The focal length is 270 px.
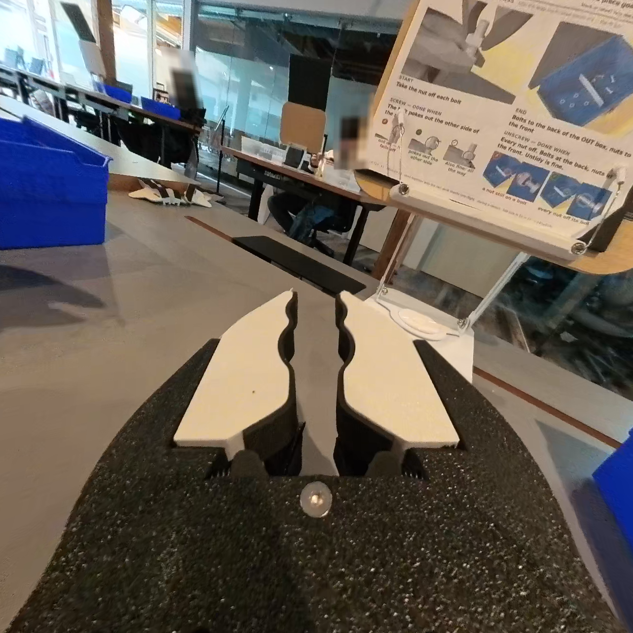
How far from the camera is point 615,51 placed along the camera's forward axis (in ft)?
0.861

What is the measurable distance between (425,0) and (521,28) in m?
0.106

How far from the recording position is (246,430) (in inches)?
2.52

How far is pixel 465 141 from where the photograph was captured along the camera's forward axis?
0.985 ft

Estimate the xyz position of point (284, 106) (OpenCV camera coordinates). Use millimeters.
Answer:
(-215, -1400, 1775)

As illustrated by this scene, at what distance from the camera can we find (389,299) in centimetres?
44.8

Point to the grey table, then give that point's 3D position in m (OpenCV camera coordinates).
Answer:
[137,325], at (-0.157, 0.008, 0.233)

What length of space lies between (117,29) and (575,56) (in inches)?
293.47

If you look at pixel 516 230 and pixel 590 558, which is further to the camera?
pixel 516 230

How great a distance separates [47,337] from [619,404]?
2.185 feet

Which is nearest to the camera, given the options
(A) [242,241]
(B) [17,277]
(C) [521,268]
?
(B) [17,277]

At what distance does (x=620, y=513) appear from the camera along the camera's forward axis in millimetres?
200

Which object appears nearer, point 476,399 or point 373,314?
point 476,399

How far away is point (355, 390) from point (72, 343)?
0.229 m

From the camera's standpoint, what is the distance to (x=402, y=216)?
91.02 inches

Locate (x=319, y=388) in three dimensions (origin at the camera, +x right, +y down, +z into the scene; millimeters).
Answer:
(3, 63, 234)

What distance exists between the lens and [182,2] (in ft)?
13.698

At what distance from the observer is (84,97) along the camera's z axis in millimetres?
2715
